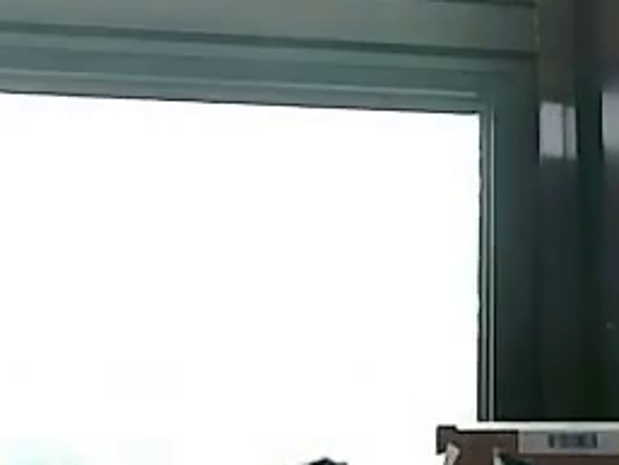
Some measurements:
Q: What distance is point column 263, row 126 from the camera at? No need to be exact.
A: About 40in.
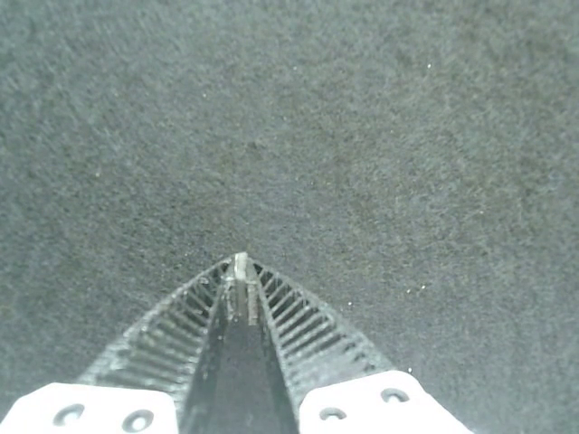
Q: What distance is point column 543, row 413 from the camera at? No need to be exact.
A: About 5in.
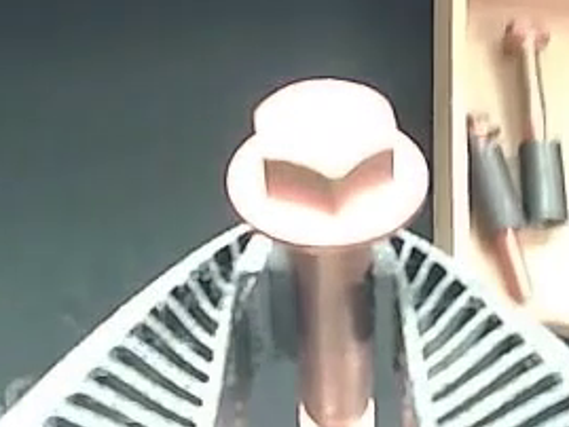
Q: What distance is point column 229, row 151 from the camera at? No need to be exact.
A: About 15in.
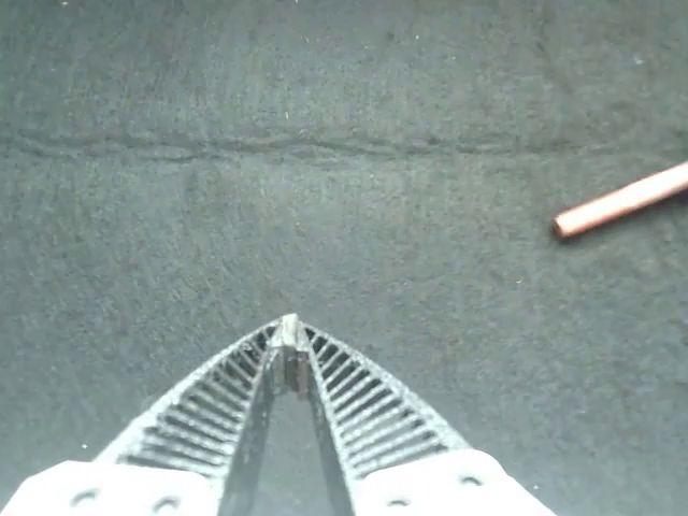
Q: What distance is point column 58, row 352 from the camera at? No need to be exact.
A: About 7in.
